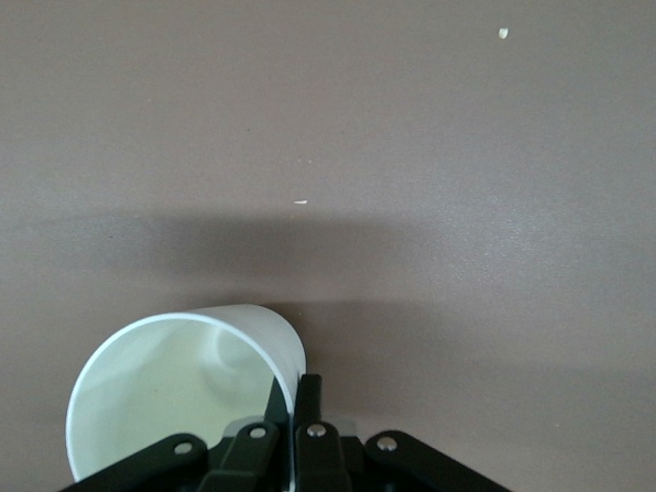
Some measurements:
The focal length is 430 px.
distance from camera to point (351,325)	21.2 centimetres
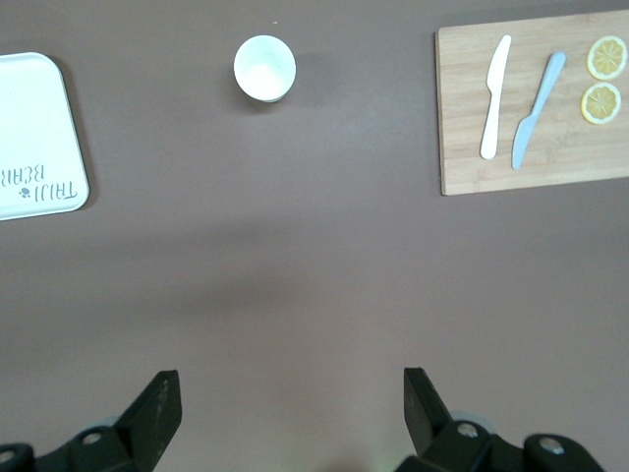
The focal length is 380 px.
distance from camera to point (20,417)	62.2 centimetres
